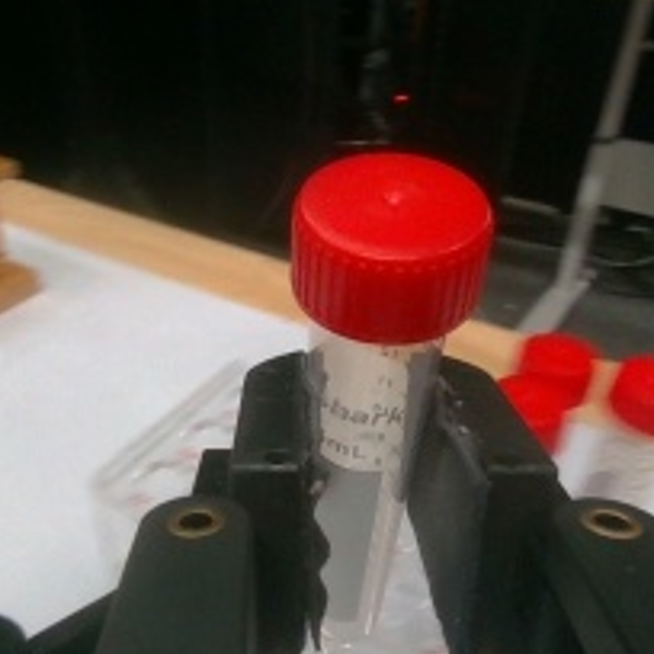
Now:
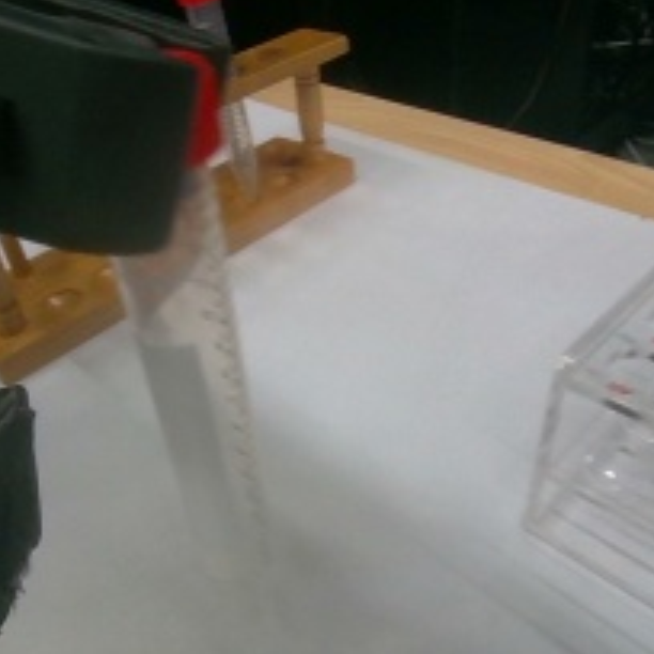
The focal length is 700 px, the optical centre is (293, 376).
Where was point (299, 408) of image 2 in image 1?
out of view
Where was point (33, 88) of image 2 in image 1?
moved
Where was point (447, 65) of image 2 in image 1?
[207, 157]
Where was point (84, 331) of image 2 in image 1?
out of view
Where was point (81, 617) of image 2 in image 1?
out of view
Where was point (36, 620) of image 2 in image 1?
out of view
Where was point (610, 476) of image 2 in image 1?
hidden
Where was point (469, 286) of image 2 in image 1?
[124, 391]
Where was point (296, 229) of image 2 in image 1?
out of view
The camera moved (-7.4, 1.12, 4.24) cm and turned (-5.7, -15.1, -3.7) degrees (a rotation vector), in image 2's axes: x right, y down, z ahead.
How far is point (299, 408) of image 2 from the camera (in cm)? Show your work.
In image 1: out of view, so can't triangulate
Depth by eye: about 28.5 cm
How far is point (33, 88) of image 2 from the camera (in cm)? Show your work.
In image 1: it moved, so can't triangulate
Depth by eye: about 7.1 cm
